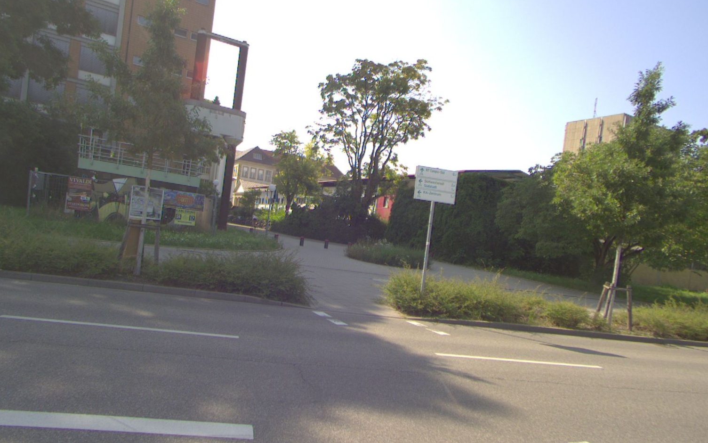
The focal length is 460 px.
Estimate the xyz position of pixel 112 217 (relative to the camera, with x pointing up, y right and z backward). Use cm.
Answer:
(14, -991, -1846)

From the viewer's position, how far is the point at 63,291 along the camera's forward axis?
782 cm

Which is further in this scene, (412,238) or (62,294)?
(412,238)

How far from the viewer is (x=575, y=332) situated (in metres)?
11.5

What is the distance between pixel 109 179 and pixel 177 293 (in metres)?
11.8

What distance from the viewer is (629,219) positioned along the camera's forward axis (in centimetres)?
1221

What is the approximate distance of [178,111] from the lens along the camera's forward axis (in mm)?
9216

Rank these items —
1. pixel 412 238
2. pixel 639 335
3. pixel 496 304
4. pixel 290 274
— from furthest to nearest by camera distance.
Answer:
pixel 412 238, pixel 639 335, pixel 496 304, pixel 290 274

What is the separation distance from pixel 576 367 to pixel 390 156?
126 feet

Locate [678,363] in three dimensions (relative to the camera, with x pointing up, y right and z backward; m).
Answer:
(-2.69, 6.34, -9.41)

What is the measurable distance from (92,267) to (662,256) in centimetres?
2042

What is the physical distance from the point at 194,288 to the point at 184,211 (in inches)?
401

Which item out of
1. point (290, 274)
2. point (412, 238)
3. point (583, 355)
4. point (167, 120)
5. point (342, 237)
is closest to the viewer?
point (583, 355)

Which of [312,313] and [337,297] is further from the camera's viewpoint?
[337,297]

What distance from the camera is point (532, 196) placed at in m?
22.7

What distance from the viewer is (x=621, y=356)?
30.5ft

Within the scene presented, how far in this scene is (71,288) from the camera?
26.7 feet

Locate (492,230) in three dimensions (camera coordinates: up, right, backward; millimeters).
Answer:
(-596, 8913, -30645)

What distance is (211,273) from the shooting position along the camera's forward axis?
959 cm

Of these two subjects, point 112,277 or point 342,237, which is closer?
point 112,277

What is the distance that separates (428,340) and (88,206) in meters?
14.9

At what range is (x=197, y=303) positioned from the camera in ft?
27.4

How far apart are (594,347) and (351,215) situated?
34.2m
